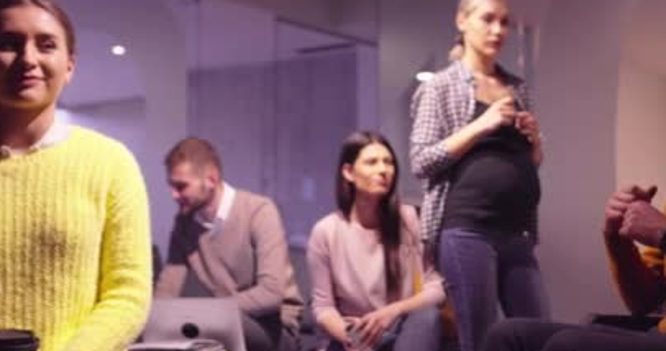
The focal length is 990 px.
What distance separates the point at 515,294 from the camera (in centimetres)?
294

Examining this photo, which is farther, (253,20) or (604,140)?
(253,20)

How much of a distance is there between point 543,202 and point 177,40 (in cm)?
309

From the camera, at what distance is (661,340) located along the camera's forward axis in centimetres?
186

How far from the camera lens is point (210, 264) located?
4.08m

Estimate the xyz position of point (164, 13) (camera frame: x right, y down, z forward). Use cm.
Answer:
(-111, -106, 661)

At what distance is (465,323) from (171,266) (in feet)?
5.59

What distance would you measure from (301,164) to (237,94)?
2.32 feet

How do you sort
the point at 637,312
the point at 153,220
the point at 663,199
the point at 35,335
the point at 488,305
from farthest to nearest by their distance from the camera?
the point at 153,220, the point at 663,199, the point at 488,305, the point at 637,312, the point at 35,335

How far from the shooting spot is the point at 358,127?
7159 millimetres

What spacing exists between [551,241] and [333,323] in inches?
61.8

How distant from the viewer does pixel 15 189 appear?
1.77 metres

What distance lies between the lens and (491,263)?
288cm

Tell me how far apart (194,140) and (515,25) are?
1670 mm

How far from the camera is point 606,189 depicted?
4401 mm

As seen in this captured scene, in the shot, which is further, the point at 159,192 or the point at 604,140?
the point at 159,192

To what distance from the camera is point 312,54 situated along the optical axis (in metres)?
7.41

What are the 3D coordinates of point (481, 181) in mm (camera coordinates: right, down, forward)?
(443, 17, 2943)

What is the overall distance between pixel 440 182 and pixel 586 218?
163cm

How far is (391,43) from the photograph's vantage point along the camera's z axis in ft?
18.6

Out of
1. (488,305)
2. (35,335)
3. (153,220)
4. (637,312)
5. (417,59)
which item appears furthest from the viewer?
(153,220)

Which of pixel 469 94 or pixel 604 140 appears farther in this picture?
pixel 604 140

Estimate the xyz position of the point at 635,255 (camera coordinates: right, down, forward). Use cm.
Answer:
(67, 18, 216)
